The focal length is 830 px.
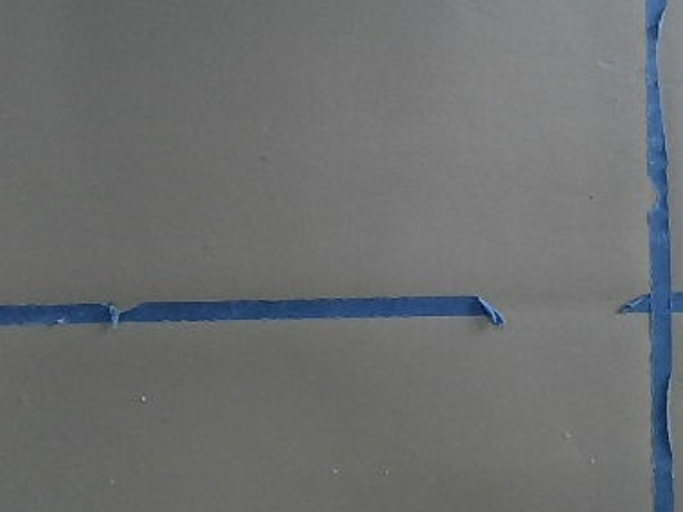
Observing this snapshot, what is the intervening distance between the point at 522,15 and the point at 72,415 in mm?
296

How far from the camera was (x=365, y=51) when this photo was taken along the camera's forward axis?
41.2 cm

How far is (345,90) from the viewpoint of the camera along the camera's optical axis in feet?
1.354

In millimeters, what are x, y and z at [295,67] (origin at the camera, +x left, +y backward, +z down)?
(22, -416, -93)

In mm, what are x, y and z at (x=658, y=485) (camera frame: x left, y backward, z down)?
(-153, -386, 111)

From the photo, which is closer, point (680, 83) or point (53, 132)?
point (680, 83)

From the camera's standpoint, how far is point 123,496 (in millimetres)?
419

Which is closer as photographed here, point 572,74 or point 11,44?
point 572,74

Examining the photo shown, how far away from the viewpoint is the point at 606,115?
39.6 centimetres

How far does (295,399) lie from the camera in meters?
0.410

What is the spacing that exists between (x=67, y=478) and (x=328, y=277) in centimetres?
16.2

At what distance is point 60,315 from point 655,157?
0.302 meters

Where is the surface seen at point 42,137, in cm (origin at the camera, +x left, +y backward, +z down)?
(14.7, -43.1, -5.8)

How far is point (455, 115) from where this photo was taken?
1.330 ft

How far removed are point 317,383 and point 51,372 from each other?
0.430 ft

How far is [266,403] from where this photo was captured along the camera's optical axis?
0.412 m

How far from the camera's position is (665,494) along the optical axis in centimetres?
38.5

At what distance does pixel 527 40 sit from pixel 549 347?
151mm

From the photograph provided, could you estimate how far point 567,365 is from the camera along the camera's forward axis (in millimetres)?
394

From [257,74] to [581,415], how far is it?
0.230 meters

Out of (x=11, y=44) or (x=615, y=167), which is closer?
(x=615, y=167)
